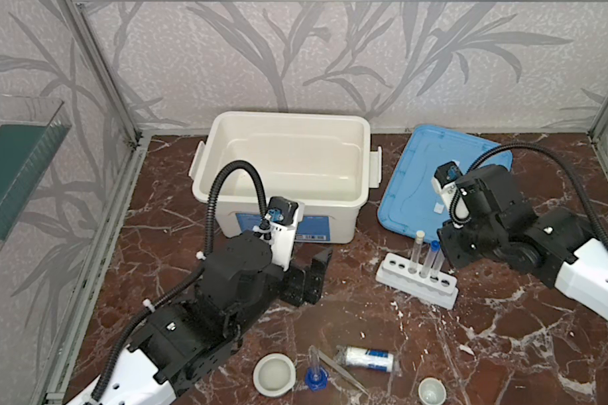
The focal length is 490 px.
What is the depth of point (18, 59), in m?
0.87
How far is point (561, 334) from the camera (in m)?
0.91
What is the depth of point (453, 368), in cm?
87.2
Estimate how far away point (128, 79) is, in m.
1.15
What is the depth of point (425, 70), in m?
1.16
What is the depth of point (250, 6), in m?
1.03
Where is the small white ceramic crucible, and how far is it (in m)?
(432, 391), 0.838 m
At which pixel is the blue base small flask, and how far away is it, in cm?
(316, 378), 85.9 cm
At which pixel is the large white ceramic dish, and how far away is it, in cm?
(274, 374), 85.2 cm
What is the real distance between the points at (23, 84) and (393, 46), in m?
0.74
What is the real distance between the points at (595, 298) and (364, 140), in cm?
57.1
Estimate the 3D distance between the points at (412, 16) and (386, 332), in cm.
65.2
